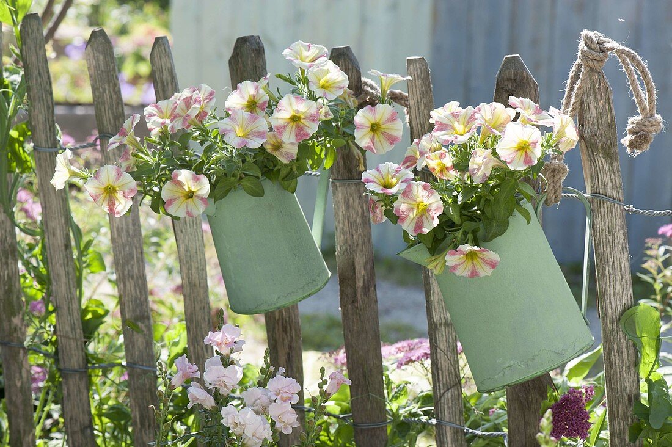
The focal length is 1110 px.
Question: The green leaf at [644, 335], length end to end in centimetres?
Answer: My estimate is 9 centimetres.

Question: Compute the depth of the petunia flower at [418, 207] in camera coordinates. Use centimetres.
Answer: Around 126 centimetres.

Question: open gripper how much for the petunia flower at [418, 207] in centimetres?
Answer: 6 centimetres wide.

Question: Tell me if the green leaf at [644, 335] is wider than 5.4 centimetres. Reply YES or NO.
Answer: NO

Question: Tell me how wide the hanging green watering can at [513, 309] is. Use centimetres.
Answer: I'd estimate 17 centimetres.

